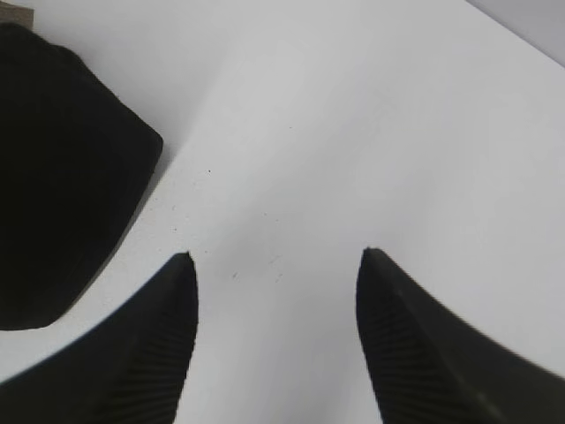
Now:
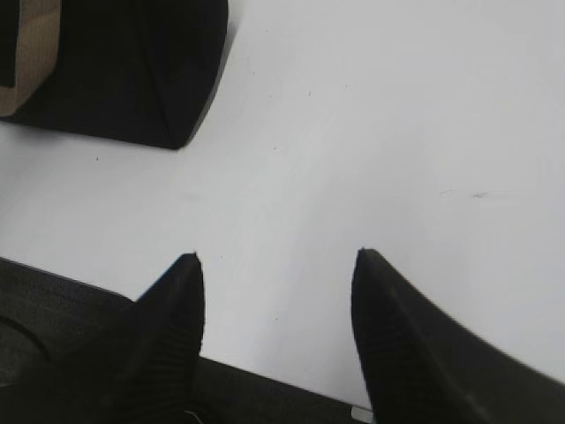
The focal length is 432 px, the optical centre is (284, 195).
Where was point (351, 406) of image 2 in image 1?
out of view
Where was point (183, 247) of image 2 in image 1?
out of view
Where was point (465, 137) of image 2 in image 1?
hidden
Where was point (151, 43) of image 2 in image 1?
out of view
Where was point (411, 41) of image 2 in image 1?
[373, 236]
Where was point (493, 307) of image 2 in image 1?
out of view
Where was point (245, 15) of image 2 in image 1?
[189, 138]
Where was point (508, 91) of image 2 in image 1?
hidden
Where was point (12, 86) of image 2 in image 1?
out of view
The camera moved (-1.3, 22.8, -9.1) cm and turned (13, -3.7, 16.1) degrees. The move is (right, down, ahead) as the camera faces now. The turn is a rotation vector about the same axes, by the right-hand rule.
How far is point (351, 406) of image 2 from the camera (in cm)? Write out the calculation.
Same point in image 1: out of view, so can't triangulate
Depth ≈ 29.0 cm
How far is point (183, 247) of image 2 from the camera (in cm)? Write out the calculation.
Same point in image 1: out of view, so can't triangulate
Depth ≈ 33.2 cm
